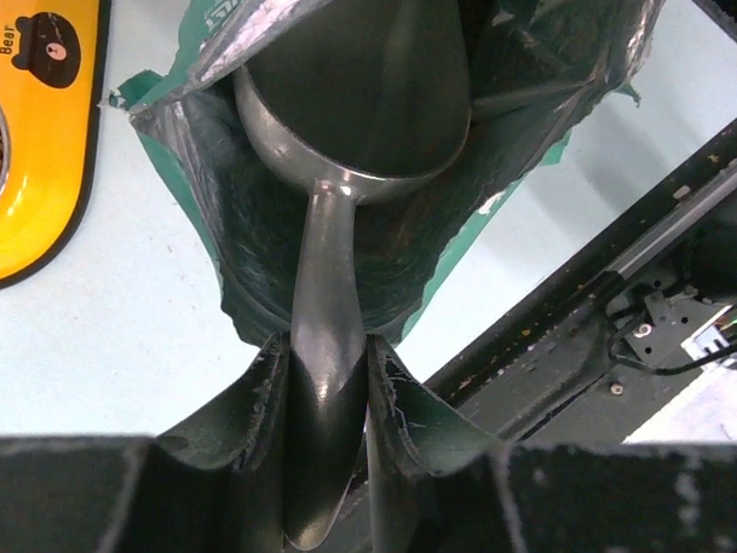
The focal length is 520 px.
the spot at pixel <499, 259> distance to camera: 446 mm
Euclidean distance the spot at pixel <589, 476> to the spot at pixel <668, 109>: 508 mm
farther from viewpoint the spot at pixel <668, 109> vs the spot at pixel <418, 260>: the spot at pixel <668, 109>
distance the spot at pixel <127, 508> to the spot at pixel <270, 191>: 133 mm
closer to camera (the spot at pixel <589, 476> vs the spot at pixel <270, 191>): the spot at pixel <589, 476>
